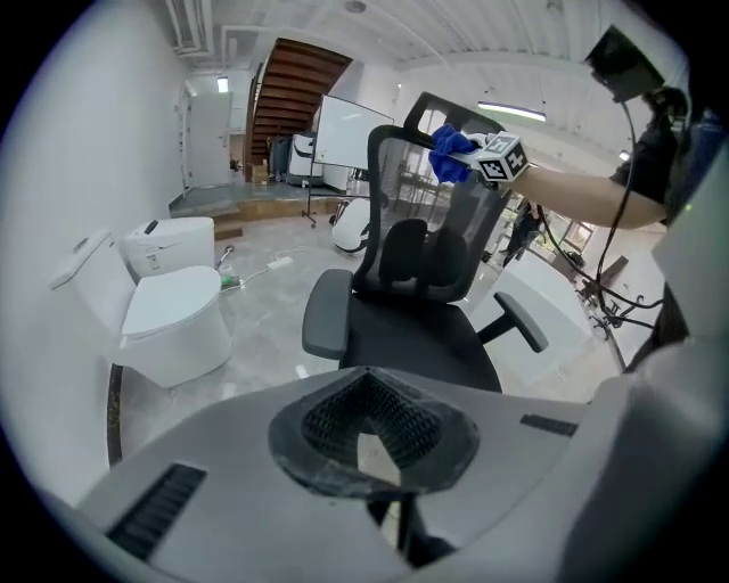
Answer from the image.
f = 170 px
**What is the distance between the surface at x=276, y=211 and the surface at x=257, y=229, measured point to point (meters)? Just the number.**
0.48

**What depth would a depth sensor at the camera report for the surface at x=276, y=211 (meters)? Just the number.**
2.23

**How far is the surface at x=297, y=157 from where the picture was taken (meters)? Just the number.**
2.67

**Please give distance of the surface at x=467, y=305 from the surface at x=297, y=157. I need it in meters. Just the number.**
3.64

